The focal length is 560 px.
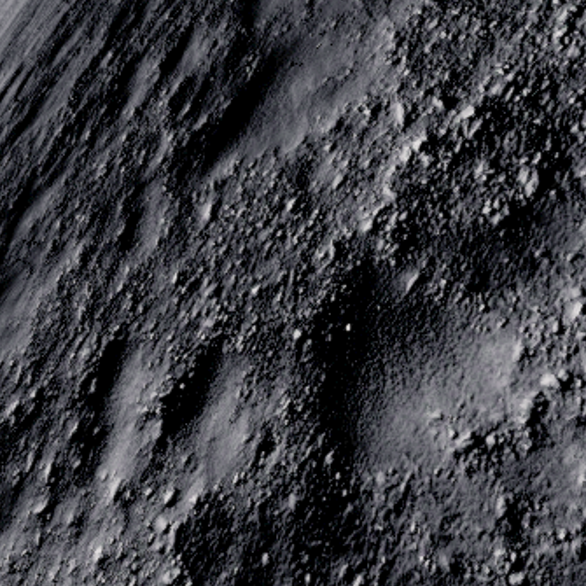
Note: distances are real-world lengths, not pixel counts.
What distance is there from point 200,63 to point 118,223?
6.04ft

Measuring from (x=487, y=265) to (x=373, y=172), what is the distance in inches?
39.2

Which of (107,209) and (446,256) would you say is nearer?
(446,256)

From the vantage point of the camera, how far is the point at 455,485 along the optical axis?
2359mm

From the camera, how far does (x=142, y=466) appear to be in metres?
3.50

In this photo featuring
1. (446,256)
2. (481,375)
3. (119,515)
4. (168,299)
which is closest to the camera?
(481,375)

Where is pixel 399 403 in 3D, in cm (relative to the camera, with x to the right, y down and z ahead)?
(46, 49, 265)

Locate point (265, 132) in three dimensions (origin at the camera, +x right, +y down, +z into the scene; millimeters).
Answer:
(-232, -1254, 4252)

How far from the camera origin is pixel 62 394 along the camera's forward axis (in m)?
4.53

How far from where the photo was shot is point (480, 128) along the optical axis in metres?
3.03

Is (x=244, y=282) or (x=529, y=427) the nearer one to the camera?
(x=529, y=427)

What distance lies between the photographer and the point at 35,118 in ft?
27.5

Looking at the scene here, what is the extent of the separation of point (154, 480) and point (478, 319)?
82.3 inches

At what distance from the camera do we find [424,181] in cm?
311

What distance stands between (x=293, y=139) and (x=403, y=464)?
2410mm

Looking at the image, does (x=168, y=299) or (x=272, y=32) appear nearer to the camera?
(x=168, y=299)

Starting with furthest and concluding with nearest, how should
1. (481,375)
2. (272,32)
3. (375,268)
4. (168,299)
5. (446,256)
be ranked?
(272,32) > (168,299) > (375,268) > (446,256) > (481,375)

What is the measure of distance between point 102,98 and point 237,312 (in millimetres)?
4671

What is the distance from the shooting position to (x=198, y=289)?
3928mm

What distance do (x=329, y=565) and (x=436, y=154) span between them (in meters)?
2.12

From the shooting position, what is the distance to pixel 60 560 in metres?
3.64

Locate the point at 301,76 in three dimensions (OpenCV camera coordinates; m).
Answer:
(0.05, -1.69, 4.26)

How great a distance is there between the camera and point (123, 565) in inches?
128
